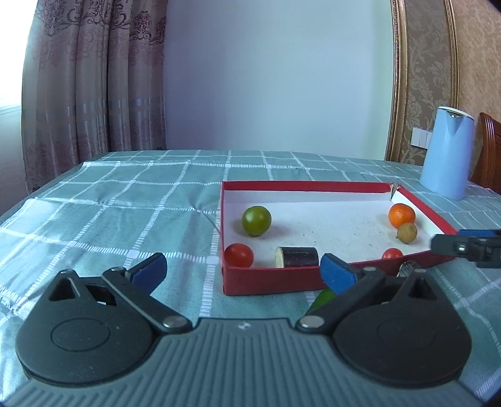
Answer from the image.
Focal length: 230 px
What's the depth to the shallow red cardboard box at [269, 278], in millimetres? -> Depth: 178 millimetres.
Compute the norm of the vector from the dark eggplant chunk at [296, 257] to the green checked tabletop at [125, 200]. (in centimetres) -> The distance is about 28.2 centimetres.
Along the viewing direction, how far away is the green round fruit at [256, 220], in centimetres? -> Depth: 26.0 centimetres.
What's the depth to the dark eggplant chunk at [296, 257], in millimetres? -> Around 187 millimetres.
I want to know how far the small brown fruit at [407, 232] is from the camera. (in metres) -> The depth is 0.249 metres.
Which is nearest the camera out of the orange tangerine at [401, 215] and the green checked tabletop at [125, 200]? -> The orange tangerine is closer.
